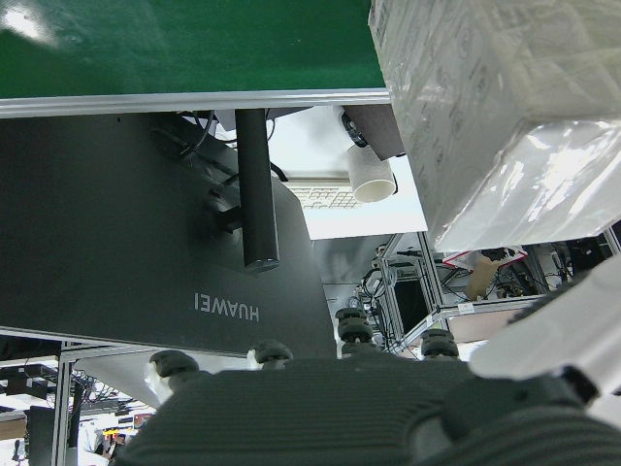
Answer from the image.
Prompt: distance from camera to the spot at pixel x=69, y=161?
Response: Around 0.42 meters.

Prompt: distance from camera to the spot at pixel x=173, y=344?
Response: Around 0.43 meters.

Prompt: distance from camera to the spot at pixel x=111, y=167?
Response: Around 0.46 meters.

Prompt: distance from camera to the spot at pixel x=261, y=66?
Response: Around 0.29 meters.

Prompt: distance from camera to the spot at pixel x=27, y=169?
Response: Around 0.38 meters.

